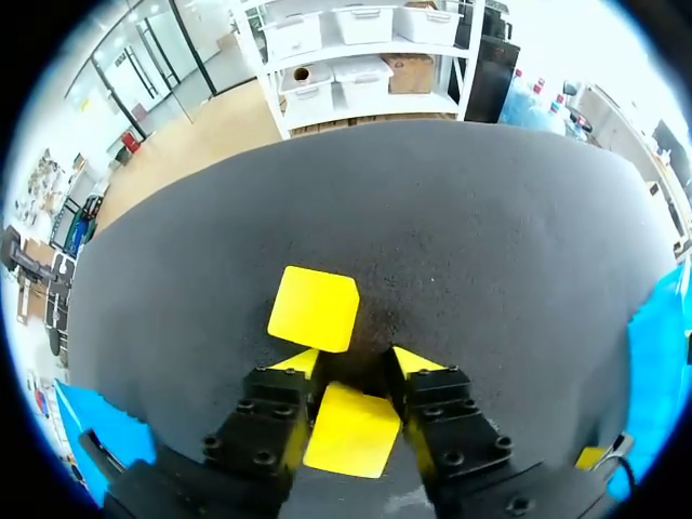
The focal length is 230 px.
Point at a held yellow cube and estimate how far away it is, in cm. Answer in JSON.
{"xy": [348, 429], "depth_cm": 7.6}
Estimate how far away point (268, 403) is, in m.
0.066
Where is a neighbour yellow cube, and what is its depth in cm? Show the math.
Position in the image: (314, 309)
Opposite edges: (306, 345), (324, 272)
Apparent span = sqrt((324 - 306)^2 + (345 - 272)^2) = 75 px
Physical span: about 3.0 cm
Distance = focal length * physical span / apparent span = 230 * 3.0 / 75 = 9.2 cm
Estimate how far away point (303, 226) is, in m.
0.134
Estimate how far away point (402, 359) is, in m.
0.089
